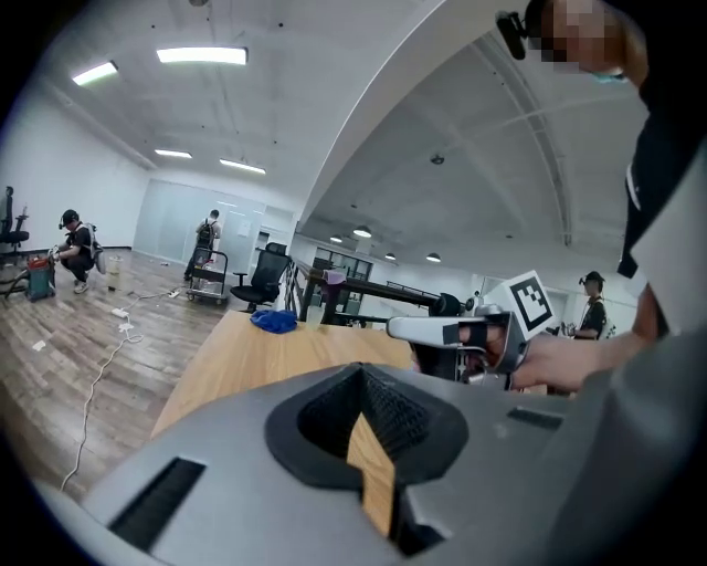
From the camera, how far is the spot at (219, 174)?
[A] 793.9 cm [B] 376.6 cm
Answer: B
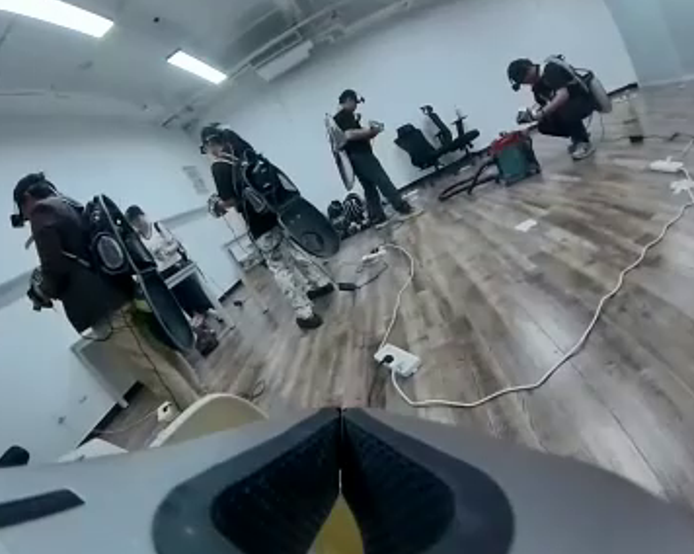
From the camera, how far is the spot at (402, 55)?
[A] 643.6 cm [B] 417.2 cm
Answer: B
